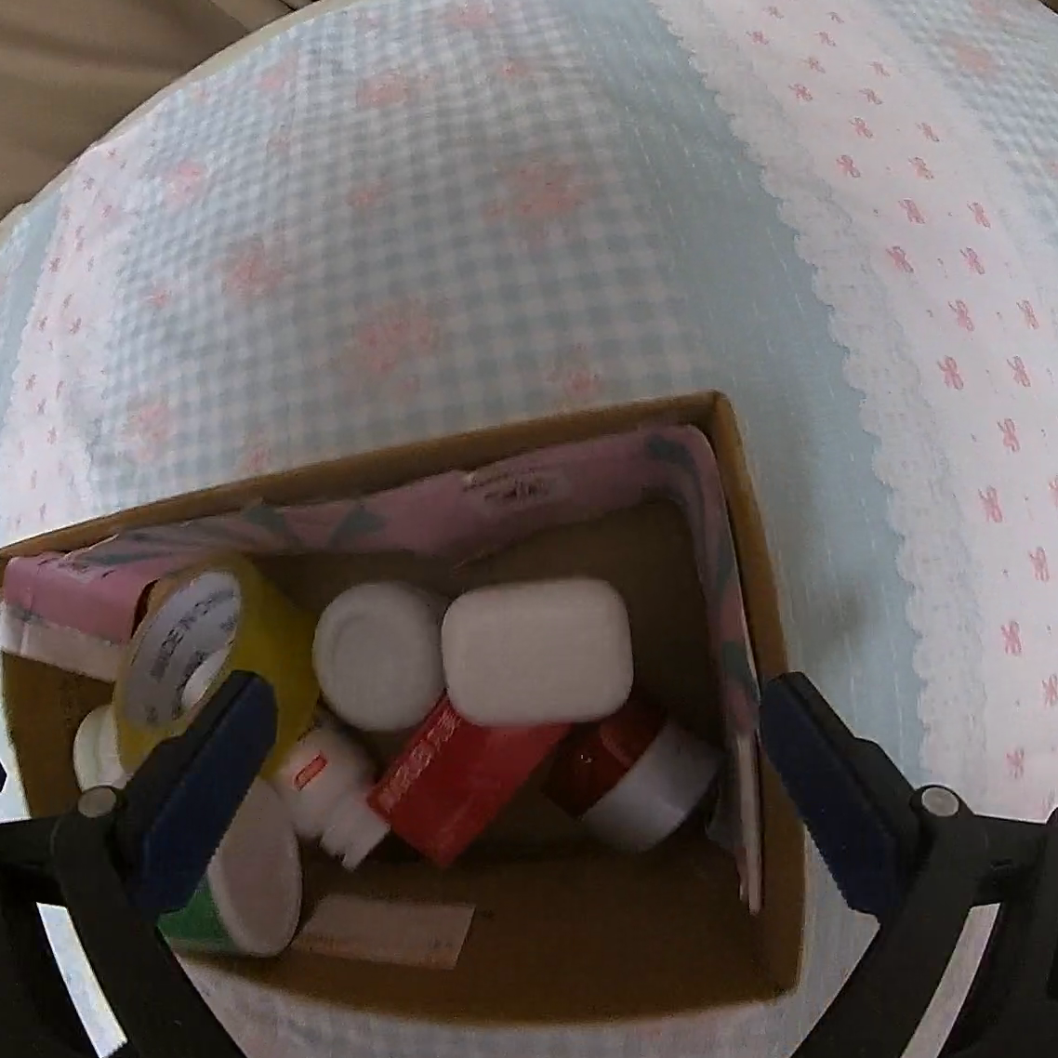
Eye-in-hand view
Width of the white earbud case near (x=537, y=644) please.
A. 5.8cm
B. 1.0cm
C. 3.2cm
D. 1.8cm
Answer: A
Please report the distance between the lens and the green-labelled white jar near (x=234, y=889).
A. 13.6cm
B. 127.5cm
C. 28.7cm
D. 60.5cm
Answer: A
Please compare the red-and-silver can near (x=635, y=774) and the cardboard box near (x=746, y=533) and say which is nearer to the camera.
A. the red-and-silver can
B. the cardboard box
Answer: B
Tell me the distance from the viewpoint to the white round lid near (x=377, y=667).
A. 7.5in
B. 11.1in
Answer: A
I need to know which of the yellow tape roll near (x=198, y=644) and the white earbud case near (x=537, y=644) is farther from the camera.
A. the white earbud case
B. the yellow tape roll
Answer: B
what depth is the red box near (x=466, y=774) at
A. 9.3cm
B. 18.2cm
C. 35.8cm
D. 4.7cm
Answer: B
